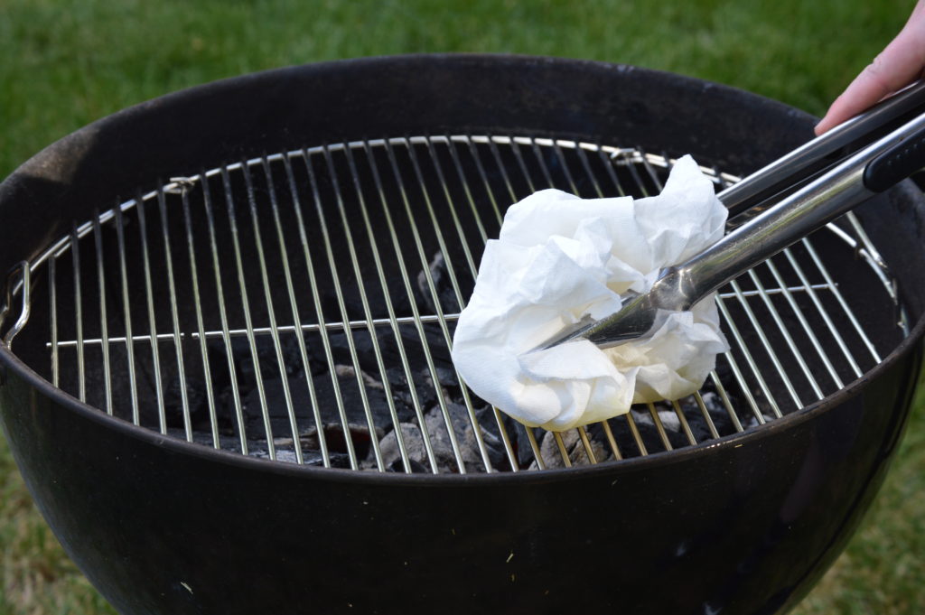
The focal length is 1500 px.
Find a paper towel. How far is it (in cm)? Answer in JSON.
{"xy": [593, 282], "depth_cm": 82.7}
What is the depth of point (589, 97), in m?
1.155
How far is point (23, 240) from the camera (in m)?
1.017
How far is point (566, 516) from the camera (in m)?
0.790
